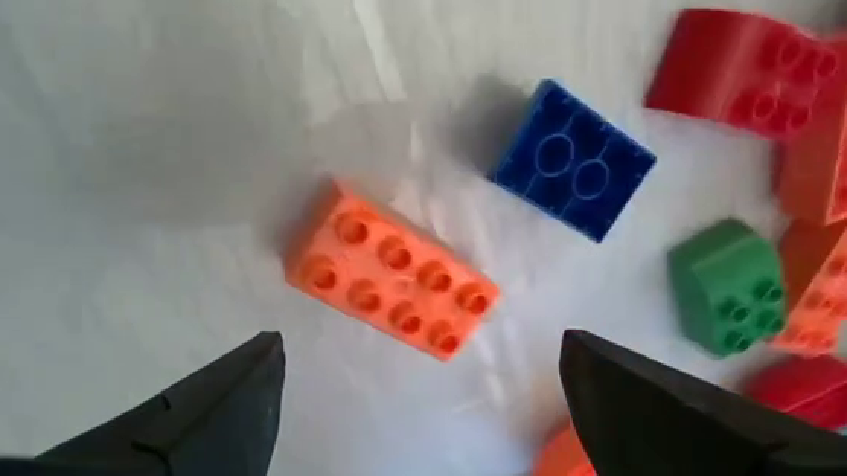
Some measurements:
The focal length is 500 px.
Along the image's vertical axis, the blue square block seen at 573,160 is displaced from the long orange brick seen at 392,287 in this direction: up.
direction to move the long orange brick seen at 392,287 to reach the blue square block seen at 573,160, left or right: right
